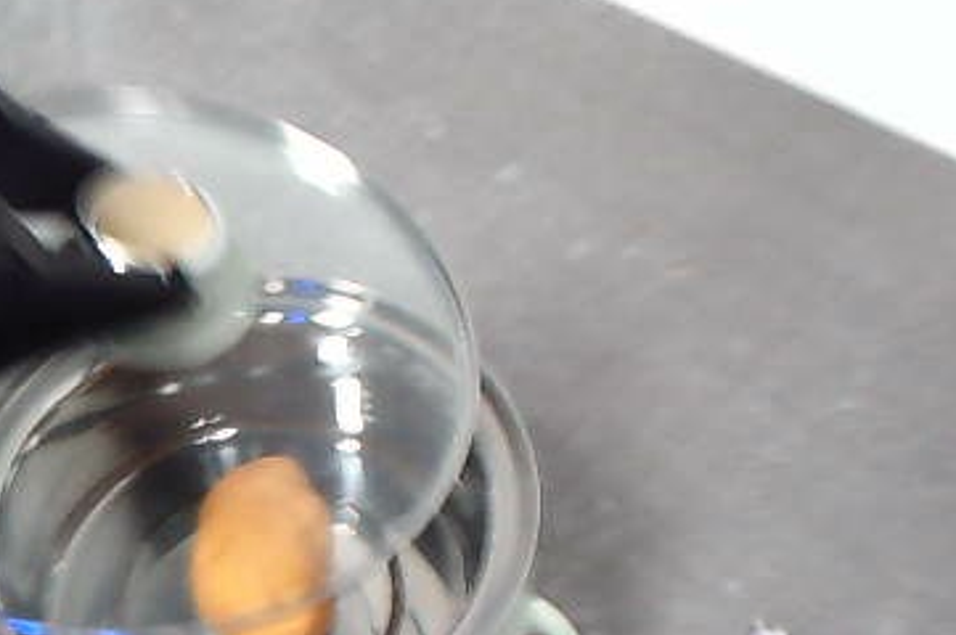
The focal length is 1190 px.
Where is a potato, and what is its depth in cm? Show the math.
Position in the image: (266, 556)
Endpoints: (191, 563), (328, 559)
Apparent size = √((328 - 191)² + (563 - 559)²) = 137 px
Real size ≈ 6.0 cm
Distance = focal length × real size / apparent size = 1190 × 6.0 / 137 = 52.1 cm
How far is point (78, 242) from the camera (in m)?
0.373
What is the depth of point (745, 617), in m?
0.591
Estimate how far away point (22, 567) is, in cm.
50.0
